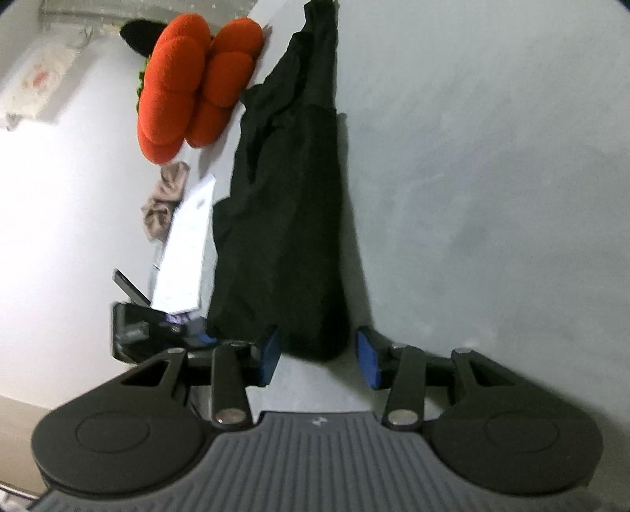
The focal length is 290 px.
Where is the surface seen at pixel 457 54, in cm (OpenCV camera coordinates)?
(7.6, -11.4, 11.8)

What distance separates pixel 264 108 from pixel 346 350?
28.0cm

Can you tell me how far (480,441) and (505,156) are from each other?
103mm

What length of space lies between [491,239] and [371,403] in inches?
3.90

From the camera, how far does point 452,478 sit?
3.6cm

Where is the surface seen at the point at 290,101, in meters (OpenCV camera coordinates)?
(-0.029, -0.162, 0.264)

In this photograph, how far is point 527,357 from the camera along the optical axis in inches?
3.01

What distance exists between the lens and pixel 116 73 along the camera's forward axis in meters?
1.593

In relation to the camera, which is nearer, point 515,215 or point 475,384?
point 475,384

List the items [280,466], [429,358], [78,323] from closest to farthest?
[280,466], [429,358], [78,323]

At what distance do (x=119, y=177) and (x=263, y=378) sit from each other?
212.5 cm

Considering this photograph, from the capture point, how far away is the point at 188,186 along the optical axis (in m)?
0.822

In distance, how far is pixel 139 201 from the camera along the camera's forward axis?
66.32 inches

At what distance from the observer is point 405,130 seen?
0.145 meters

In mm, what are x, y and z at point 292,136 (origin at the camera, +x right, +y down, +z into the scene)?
(-23, -107, 235)

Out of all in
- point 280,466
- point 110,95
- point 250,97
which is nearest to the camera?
point 280,466

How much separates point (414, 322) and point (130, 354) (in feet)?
1.182

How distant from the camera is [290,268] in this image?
0.189 metres

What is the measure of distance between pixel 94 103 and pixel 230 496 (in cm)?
257.2

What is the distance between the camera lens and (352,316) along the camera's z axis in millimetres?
156

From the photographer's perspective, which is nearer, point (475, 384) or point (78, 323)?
point (475, 384)

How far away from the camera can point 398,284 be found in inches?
5.20

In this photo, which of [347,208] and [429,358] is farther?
[347,208]
